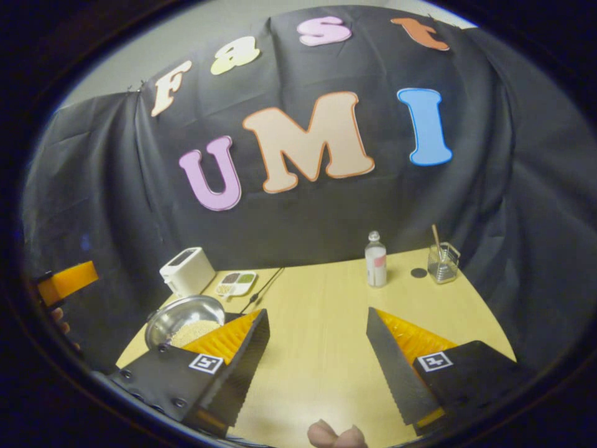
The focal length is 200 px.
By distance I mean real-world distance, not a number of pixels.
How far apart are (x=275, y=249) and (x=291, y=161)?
1.259ft

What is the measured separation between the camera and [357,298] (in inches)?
20.85

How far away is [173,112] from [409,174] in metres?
0.925

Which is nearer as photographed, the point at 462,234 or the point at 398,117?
the point at 398,117

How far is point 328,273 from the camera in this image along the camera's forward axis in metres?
0.698

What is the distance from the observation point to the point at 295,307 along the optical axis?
0.564 meters

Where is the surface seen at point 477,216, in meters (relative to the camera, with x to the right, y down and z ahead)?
(0.683, -0.038, 0.532)

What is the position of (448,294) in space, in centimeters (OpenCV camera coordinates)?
(41.3, 22.5, 40.7)

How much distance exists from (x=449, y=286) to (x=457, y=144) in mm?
524

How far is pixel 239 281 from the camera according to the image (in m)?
0.737

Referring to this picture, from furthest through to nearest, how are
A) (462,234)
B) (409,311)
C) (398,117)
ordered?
1. (462,234)
2. (398,117)
3. (409,311)

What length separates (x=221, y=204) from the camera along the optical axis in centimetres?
71.2

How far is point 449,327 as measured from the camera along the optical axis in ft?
1.004

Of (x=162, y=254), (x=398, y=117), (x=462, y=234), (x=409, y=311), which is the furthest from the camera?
(x=162, y=254)

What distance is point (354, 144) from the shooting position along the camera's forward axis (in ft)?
1.784

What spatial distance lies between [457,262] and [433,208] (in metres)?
0.238

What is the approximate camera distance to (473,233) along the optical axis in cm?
56.2

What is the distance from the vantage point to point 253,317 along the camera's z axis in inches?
4.96

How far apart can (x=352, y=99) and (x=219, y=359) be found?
0.674 m

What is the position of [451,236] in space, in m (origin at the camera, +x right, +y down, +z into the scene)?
(0.586, 0.050, 0.599)

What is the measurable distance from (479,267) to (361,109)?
86.7 cm

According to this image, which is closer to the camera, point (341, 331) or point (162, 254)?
point (341, 331)

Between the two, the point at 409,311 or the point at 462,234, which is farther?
the point at 462,234
